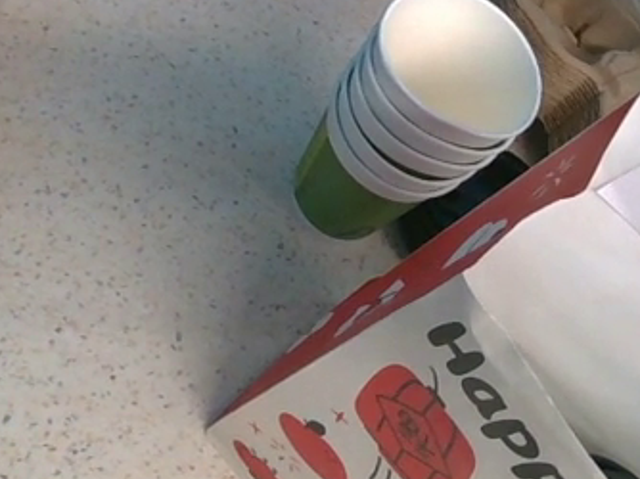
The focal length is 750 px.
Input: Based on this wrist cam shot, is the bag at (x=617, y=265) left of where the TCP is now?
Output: no
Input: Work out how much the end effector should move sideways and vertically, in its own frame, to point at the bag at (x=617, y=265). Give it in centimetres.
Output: Go 10.3 centimetres to the right and 9.6 centimetres down.
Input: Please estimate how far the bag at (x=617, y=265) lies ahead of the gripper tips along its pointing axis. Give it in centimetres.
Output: 15.8 centimetres from the fingertips.
